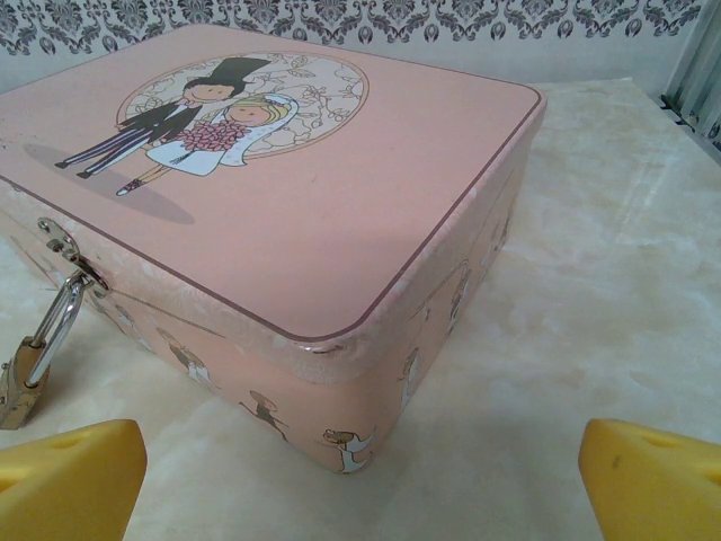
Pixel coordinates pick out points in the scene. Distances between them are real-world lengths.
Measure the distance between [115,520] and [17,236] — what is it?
0.176 metres

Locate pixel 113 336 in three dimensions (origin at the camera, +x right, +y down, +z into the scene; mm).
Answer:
(-124, 31, 221)

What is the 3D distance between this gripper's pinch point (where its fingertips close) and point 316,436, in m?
0.065

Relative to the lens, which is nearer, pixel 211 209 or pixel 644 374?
pixel 211 209

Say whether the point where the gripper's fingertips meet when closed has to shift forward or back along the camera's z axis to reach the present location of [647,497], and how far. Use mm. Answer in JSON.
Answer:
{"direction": "back", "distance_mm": 19}

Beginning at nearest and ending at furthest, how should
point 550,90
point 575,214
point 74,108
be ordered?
point 74,108 < point 575,214 < point 550,90

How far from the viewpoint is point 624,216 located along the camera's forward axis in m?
0.273

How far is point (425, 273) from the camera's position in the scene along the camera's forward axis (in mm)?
138

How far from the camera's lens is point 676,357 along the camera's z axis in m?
0.201

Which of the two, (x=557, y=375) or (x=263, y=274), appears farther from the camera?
(x=557, y=375)

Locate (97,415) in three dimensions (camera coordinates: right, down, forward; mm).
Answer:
(-115, 61, 191)

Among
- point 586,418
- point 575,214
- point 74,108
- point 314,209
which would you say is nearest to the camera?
point 314,209

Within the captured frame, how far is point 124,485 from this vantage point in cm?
8.7

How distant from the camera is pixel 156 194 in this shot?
15.8 cm

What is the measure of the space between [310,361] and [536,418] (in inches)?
4.60

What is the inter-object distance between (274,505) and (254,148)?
0.138 metres

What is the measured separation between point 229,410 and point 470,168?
141 mm

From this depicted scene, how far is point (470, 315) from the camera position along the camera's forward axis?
0.223m

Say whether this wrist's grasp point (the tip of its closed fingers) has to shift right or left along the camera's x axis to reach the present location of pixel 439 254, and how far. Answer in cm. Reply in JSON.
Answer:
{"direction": "right", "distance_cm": 2.5}

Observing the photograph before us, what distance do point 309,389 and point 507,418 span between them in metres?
0.099

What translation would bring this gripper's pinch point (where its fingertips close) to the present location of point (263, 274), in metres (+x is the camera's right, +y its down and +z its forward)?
(-0.029, -0.036, 0.036)

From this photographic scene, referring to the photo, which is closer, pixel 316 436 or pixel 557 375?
pixel 316 436

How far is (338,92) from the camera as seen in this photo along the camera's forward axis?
210mm

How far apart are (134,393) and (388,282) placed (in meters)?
0.141

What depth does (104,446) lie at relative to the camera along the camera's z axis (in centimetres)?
8.0

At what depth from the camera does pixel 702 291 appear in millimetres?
229

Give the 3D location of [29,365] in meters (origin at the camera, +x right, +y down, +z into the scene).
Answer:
(-0.135, 0.037, 0.179)
